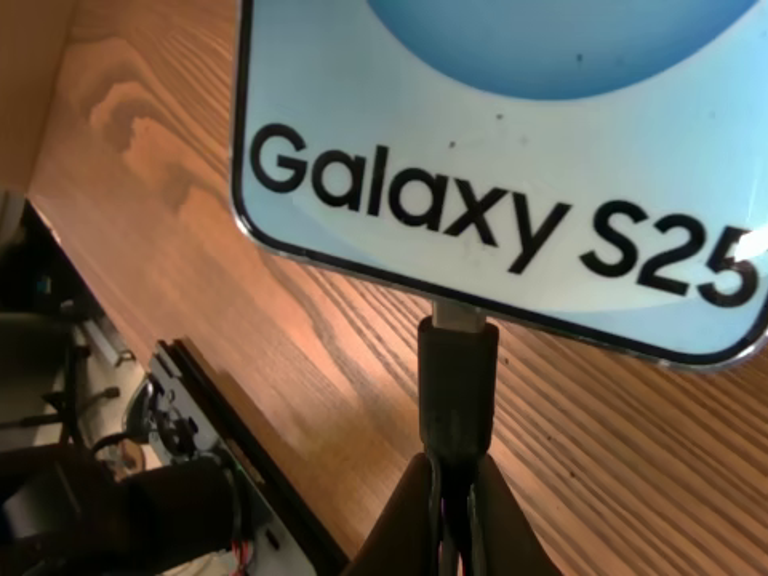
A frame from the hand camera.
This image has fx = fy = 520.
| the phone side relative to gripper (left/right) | right |
